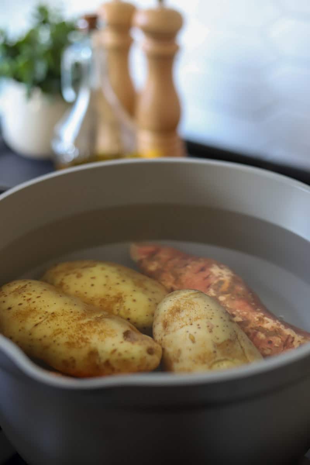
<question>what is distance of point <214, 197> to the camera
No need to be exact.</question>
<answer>Approximately 0.76 m</answer>
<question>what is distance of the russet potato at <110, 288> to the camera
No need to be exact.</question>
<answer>Approximately 0.67 m</answer>
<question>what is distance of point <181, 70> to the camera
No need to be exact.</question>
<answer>Approximately 1.24 m</answer>
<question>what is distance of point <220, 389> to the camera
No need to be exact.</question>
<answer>Approximately 0.50 m</answer>
